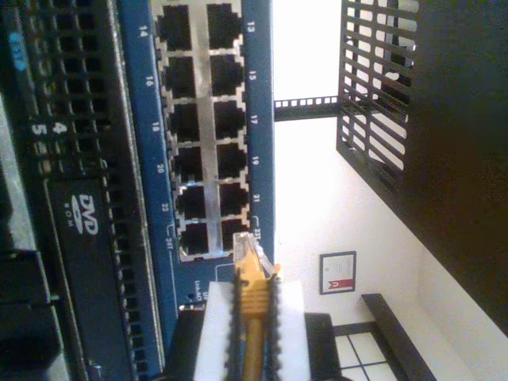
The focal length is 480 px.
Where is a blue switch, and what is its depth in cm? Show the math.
Location: (262, 119)
Endpoints: (142, 176), (273, 172)
Size in the image = sqrt((273 - 142)^2 + (176 - 172)^2) = 131 px
Physical size ≈ 4.3 cm
Depth = focal length * physical size / size in the image = 480 * 4.3 / 131 = 15.8 cm
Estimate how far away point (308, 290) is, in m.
2.954
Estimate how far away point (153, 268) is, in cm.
17.3
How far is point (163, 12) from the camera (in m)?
0.140
